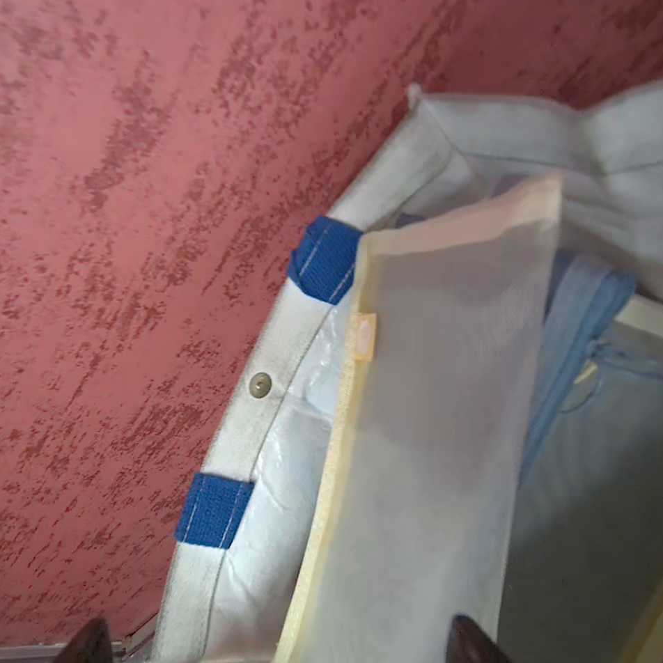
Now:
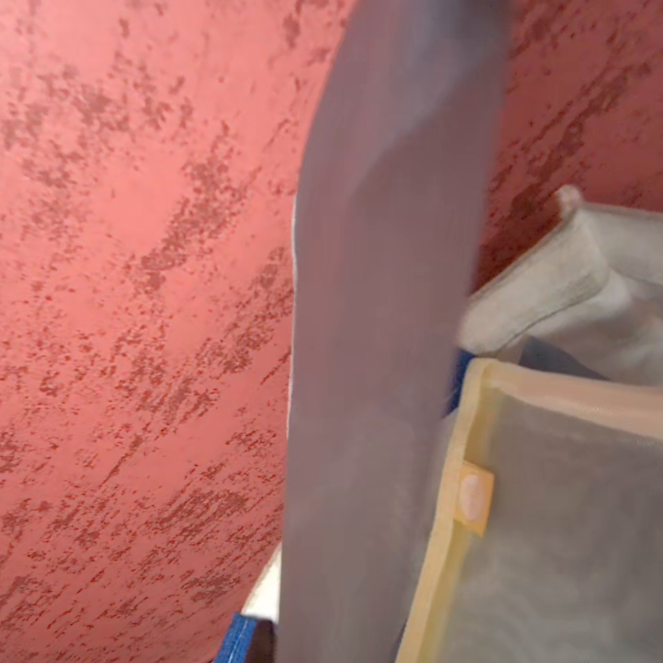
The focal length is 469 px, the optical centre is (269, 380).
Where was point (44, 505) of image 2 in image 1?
[15, 433]
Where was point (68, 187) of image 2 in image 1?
[14, 114]
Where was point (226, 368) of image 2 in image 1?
[169, 280]
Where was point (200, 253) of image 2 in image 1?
[135, 171]
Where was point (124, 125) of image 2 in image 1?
[58, 54]
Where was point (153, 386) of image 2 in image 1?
[106, 303]
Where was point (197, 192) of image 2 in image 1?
[127, 114]
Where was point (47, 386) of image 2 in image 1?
[8, 309]
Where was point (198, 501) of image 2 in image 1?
[157, 417]
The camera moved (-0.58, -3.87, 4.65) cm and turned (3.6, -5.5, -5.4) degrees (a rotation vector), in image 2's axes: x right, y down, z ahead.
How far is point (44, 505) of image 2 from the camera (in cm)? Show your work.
In image 1: (15, 433)
Lens distortion: small, but non-square pixels can throw off triangulation
Depth by eye ≈ 33.8 cm
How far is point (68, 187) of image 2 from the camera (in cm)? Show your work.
In image 1: (14, 114)
Lens distortion: small, but non-square pixels can throw off triangulation
Depth by eye ≈ 18.6 cm
